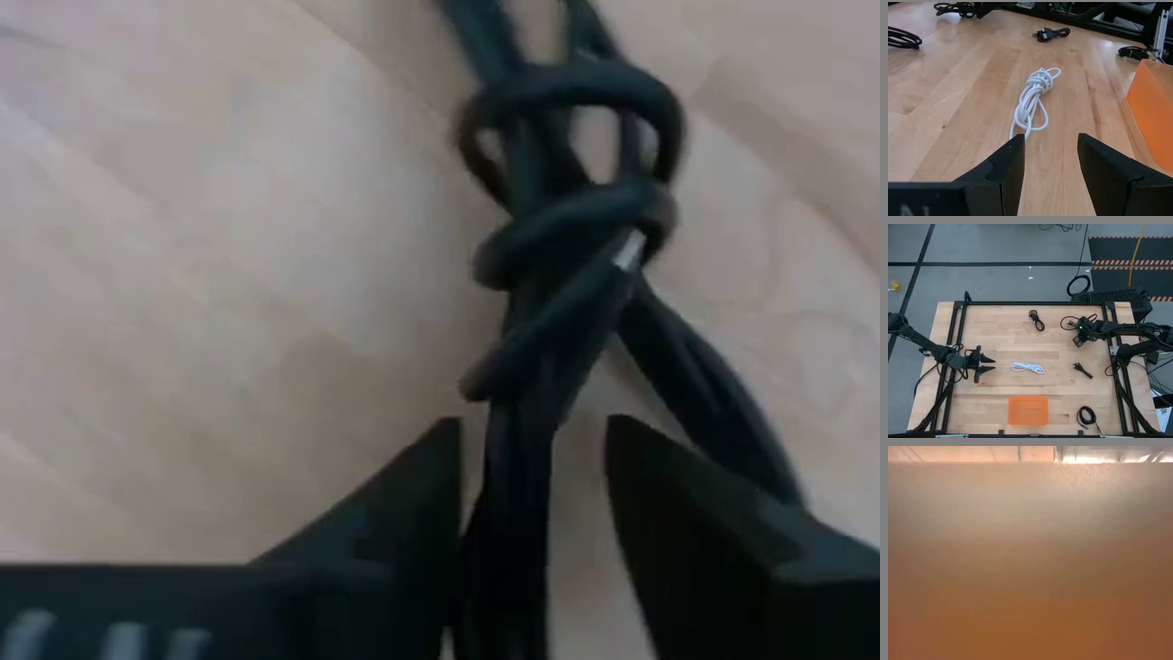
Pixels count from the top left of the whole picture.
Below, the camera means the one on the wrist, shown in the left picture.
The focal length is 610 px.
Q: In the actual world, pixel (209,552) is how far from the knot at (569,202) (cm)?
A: Roughly 8.2 cm in a straight line.
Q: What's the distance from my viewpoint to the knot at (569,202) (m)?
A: The knot at (569,202) sits about 0.091 m away.
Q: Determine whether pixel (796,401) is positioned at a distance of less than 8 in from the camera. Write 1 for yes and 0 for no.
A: 1
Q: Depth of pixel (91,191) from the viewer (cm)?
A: I'd say 10.6 cm.
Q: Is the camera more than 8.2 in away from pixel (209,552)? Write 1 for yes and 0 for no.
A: 0
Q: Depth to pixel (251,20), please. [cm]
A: Somewhere near 10.8 cm.
